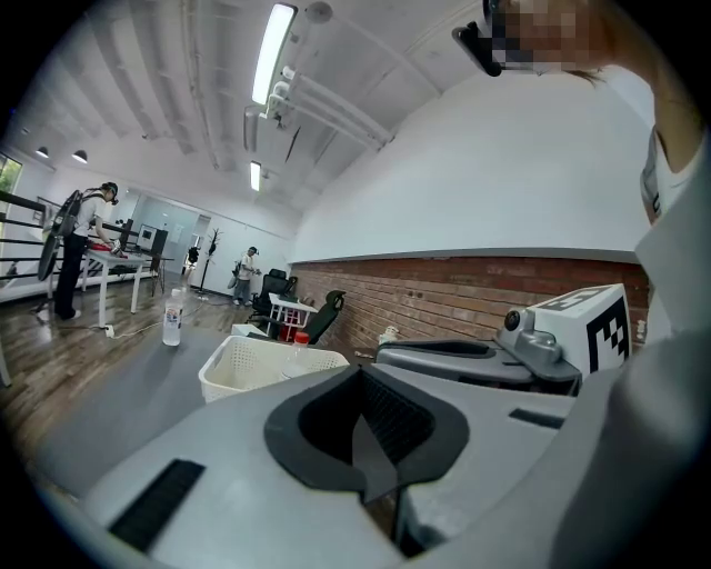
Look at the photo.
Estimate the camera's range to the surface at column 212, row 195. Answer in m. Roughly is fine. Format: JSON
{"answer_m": 3.55}

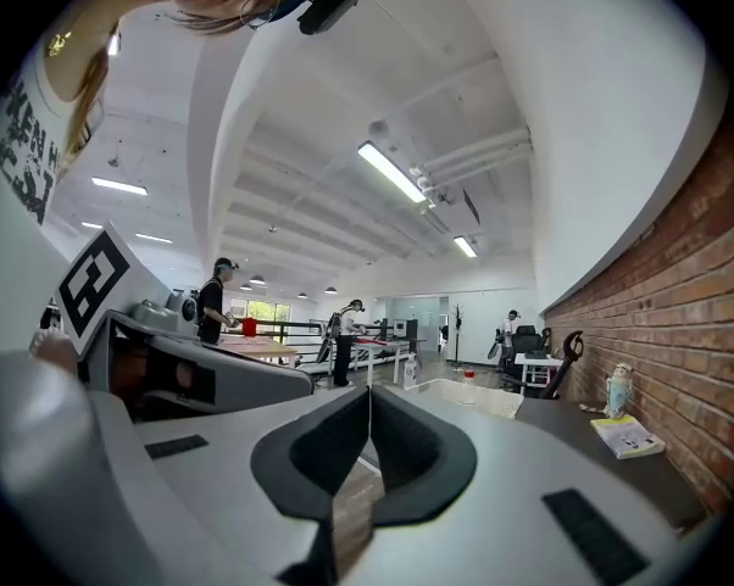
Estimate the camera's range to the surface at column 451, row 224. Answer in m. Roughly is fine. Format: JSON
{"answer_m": 2.87}

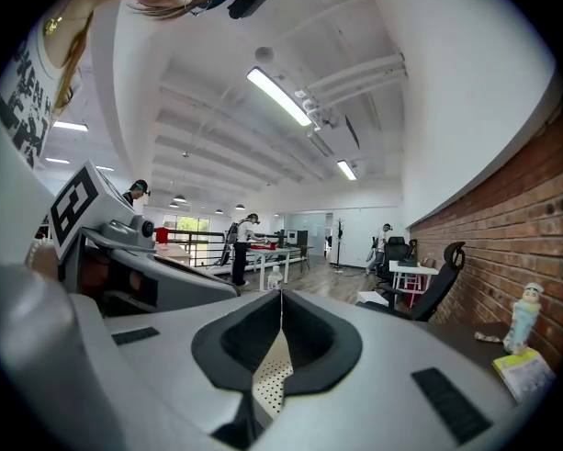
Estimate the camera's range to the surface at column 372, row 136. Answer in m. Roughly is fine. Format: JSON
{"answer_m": 2.32}

